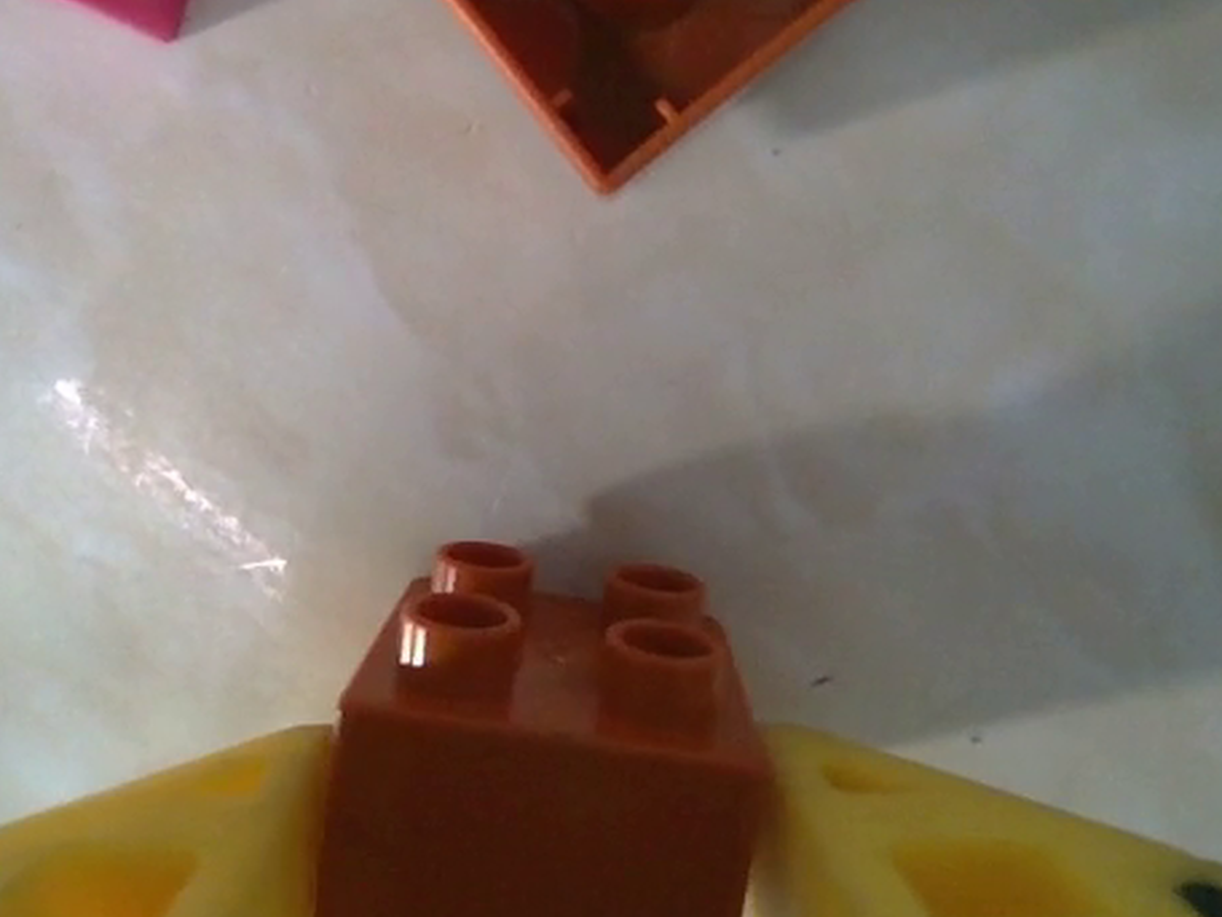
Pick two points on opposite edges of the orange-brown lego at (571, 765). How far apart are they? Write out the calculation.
Physical span: about 3.1 cm
Opposite edges: (338, 730), (765, 795)
Apparent span = sqrt((765 - 338)^2 + (795 - 730)^2) = 432 px
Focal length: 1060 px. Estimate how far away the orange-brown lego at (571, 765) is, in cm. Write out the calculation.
Distance = focal length * physical span / apparent span = 1060 * 3.1 / 432 = 7.6 cm
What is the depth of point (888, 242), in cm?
10.0
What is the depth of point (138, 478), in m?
0.108
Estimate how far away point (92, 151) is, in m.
0.104
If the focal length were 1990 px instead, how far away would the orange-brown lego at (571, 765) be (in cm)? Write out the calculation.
Distance = focal length * physical span / apparent span = 1990 * 3.1 / 432 = 14.3 cm
